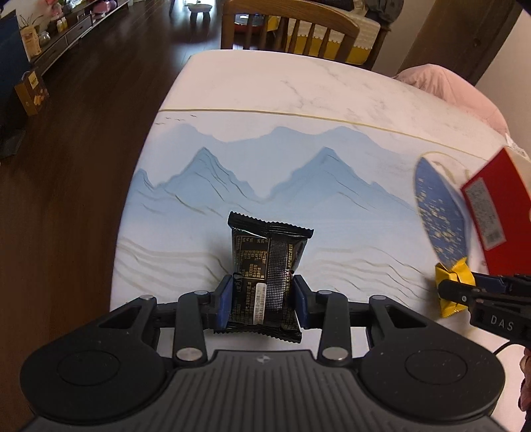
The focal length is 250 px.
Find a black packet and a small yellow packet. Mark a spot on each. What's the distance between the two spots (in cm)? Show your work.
Black packet: at (266, 249), depth ≈ 14.9 cm
Small yellow packet: at (460, 273), depth ≈ 18.8 cm
Offset across the image ≈ 20.0 cm
Depth offset = 18.8 − 14.9 = 3.9 cm
Distance = √(offset across the image² + depth offset²) = √(20.0² + 3.9²) = 20.4 cm
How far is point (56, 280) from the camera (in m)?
0.789
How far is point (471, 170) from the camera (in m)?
0.331
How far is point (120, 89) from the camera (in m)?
1.362
